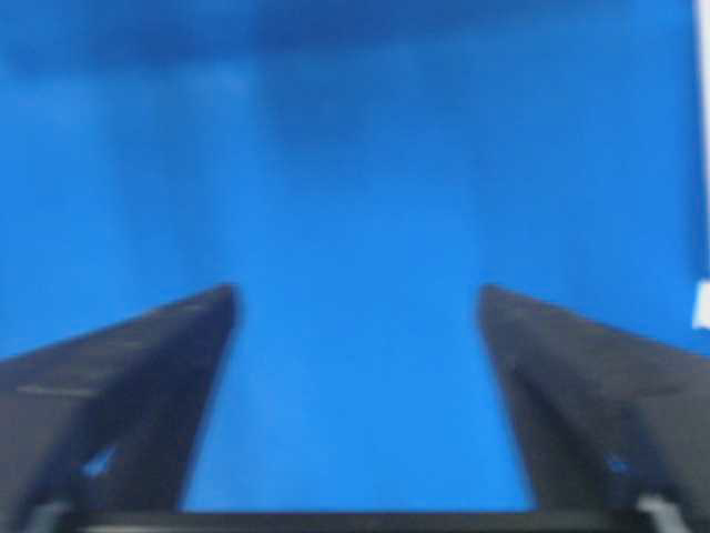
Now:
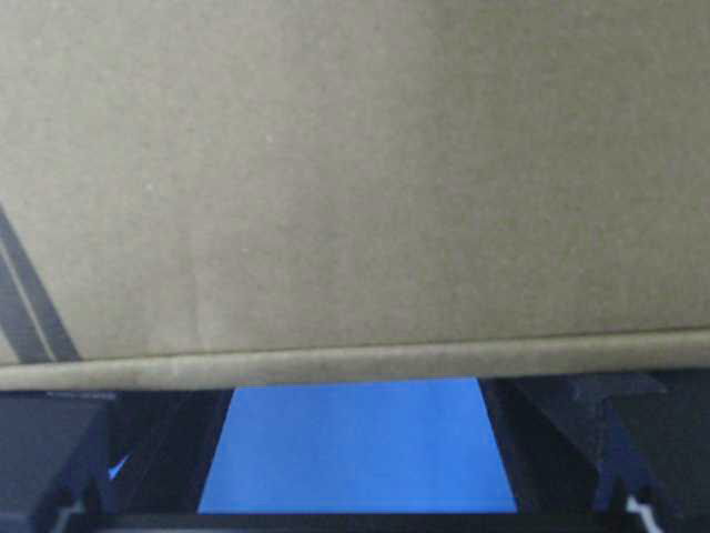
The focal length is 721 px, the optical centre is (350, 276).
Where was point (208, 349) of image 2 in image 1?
out of view
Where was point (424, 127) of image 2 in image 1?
out of view
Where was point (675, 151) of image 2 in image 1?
out of view
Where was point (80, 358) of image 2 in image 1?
out of view
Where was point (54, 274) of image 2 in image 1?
out of view
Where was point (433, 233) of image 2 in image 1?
out of view
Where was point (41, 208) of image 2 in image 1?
out of view
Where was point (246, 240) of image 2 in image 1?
out of view
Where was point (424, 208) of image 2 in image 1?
out of view
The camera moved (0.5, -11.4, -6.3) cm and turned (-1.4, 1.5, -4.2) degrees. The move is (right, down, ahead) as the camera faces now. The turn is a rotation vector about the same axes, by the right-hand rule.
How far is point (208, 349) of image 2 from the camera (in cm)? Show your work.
Match in image 1: out of view, so can't triangulate
Depth ≈ 9.4 cm
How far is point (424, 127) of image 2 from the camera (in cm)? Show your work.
Match in image 1: out of view, so can't triangulate
Depth ≈ 8.0 cm
